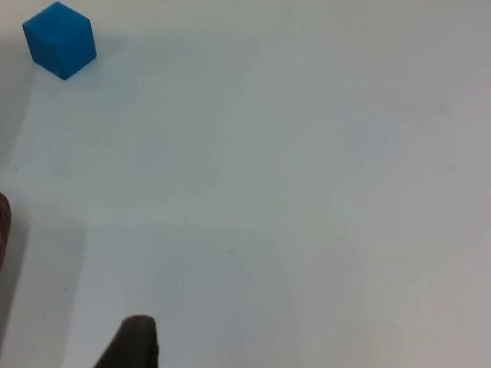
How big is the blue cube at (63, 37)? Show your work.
Real size ≈ 7.7 cm
Opposite edges: (32, 59), (90, 20)
Apparent size = √((90 - 32)² + (59 - 20)²) = 70 px
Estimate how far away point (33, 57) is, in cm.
62.3
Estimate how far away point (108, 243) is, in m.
0.497
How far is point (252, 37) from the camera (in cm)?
64.6
